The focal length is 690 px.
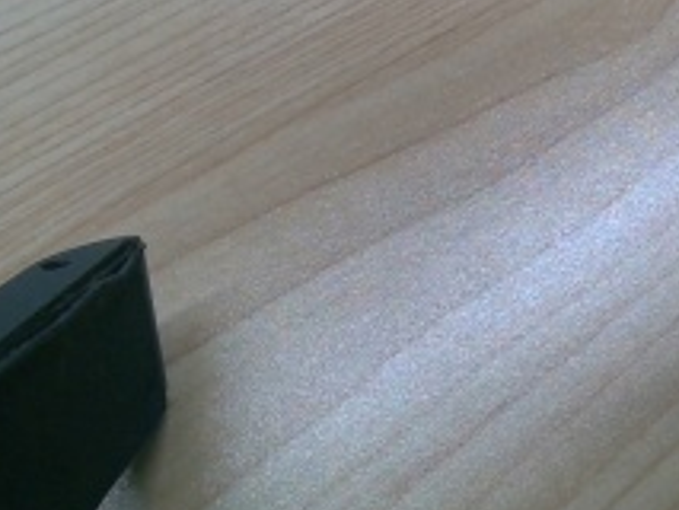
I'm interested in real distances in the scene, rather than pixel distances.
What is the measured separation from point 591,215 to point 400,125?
0.111ft

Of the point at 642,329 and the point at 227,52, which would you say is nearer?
the point at 642,329

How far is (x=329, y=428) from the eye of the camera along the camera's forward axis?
0.307ft

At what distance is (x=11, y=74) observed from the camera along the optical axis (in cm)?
12.6

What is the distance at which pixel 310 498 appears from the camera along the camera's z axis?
0.296 ft

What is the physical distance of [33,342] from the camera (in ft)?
0.217

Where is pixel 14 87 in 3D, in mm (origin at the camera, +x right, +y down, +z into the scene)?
(-53, -28, 125)

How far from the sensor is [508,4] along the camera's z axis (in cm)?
12.0

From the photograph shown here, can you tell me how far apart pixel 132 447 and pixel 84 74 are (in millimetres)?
70

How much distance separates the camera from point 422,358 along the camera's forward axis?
3.77 inches

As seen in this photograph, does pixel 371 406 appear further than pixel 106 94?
No

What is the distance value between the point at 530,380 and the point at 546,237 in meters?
0.022

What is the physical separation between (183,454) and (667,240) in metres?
0.075

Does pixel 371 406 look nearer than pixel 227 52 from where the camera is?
Yes

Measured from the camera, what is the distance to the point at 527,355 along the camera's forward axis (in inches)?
3.69

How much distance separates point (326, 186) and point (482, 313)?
0.032 metres

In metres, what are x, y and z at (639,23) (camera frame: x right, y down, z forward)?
(0.052, -0.041, 0.115)

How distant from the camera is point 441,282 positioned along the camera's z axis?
10.0 centimetres

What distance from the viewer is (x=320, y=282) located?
103 mm

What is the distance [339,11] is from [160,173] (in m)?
0.042

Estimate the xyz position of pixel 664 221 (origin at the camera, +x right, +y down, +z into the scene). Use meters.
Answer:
(0.050, -0.005, 0.099)
